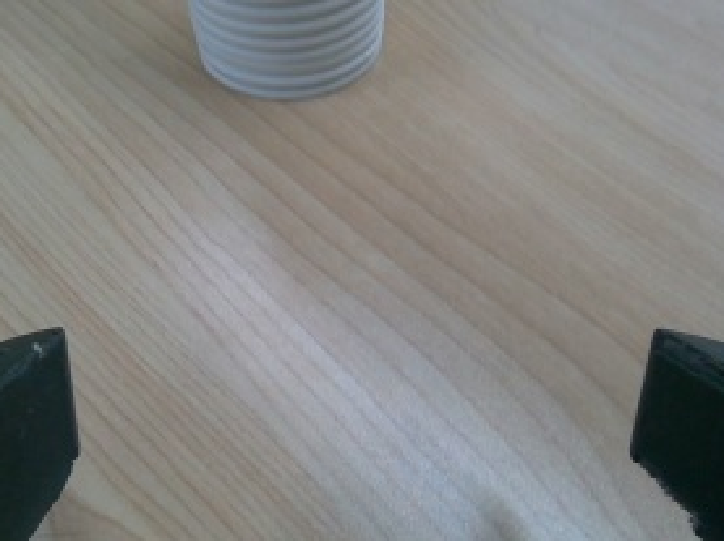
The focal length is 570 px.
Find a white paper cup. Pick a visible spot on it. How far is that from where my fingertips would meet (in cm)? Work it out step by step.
Where the fingertips would meet: pixel (347, 346), depth ≈ 11.2 cm
White paper cup: pixel (286, 48), depth ≈ 19.0 cm
Forward = object depth - fingertip depth = 19.0 - 11.2 = 7.8 cm
Right of the fingertips ≈ -1.4 cm
Down from the fingertips ≈ -9.5 cm
Distance = sqrt(forward^2 + right^2 + down^2) = sqrt(7.8^2 + (-1.4)^2 + (-9.5)^2) = 12.4 cm
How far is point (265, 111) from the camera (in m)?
0.206
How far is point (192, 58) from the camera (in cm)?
22.5
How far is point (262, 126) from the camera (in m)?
0.202
